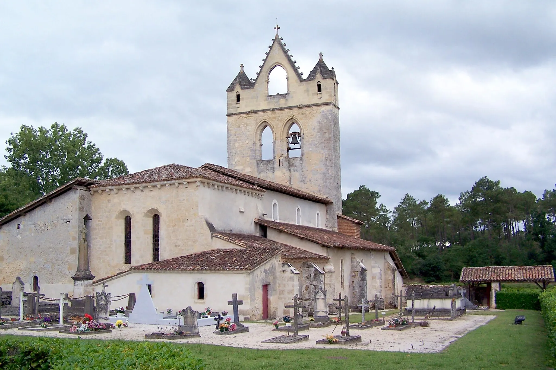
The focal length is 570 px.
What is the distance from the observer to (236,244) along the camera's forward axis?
79.8 feet

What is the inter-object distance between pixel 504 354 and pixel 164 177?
16779 mm

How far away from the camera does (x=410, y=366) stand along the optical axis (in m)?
12.3

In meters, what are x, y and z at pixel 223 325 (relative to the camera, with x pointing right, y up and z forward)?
(-1.76, -4.54, 18.33)

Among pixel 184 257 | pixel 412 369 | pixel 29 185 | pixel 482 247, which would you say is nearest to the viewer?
pixel 412 369

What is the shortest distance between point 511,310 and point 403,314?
11.4 m

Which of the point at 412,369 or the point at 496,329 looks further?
the point at 496,329

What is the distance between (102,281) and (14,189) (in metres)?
31.2

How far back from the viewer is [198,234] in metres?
25.2

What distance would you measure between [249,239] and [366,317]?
6.63 m

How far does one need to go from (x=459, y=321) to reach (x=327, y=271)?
6.53 meters

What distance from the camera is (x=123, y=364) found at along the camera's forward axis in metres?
7.66

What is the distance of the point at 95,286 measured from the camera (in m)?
24.2

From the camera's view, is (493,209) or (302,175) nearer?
(302,175)

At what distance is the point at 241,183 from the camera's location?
2903cm

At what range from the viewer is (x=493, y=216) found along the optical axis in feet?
261

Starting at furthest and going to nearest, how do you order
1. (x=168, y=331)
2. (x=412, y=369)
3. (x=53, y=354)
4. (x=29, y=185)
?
(x=29, y=185) > (x=168, y=331) > (x=412, y=369) > (x=53, y=354)

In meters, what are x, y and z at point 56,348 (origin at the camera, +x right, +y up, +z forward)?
(-3.53, -2.61, 9.02)

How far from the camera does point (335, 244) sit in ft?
94.5

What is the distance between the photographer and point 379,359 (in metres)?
13.2

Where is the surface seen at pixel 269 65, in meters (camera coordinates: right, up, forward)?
(-0.64, 8.70, 41.16)

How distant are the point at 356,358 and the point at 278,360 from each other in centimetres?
188
